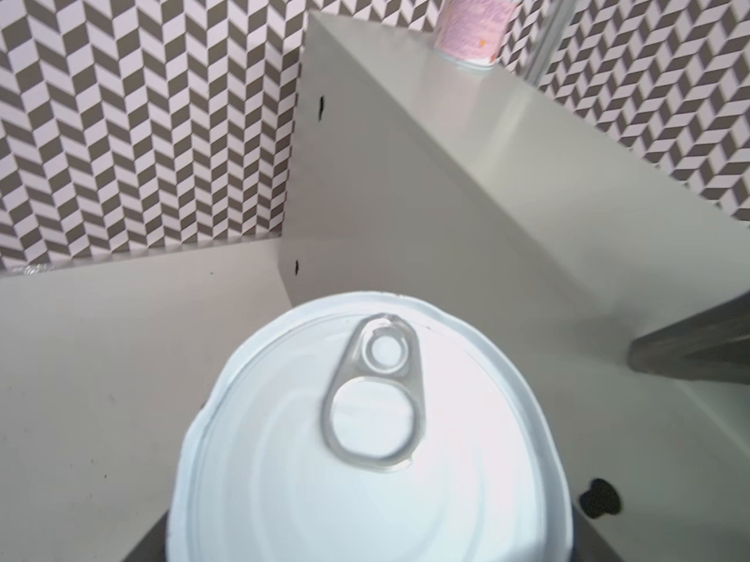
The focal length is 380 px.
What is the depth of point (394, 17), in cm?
58.7
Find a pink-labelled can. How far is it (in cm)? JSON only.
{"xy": [478, 7], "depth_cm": 37.1}
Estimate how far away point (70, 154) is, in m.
0.50
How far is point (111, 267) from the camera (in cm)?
55.9
